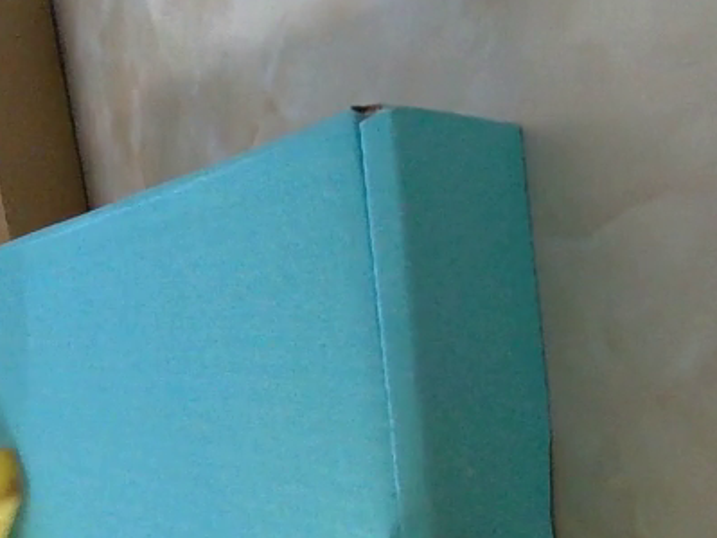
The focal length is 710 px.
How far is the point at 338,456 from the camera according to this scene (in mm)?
102

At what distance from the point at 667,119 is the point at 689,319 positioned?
0.93 inches

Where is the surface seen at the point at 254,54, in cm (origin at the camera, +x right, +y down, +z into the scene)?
(-2.5, -5.2, 18.2)

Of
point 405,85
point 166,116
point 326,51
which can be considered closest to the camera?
point 405,85

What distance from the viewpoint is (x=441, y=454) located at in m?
0.09

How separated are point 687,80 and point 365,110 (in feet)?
0.13

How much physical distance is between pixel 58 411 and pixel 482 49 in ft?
0.45

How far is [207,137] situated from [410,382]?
0.15 meters

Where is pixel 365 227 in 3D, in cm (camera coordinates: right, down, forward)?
(0.1, -0.5, 9.3)

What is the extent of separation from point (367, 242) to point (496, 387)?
0.090 feet

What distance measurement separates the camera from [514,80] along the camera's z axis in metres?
0.10

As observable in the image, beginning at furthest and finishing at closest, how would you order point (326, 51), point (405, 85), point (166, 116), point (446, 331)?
point (166, 116) → point (326, 51) → point (405, 85) → point (446, 331)

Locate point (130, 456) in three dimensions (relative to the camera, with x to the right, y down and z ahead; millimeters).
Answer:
(-49, 40, 154)

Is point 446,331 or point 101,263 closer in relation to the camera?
point 446,331

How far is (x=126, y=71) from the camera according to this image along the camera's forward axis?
0.946 feet

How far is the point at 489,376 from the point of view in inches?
3.80

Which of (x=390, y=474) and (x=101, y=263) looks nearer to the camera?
(x=390, y=474)

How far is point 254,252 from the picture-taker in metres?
0.11

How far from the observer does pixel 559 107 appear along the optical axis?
9.6 centimetres

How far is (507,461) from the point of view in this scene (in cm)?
9.8

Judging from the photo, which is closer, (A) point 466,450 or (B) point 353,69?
(A) point 466,450

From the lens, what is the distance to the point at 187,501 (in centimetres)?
13.8

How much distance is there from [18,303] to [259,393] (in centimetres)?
10.4
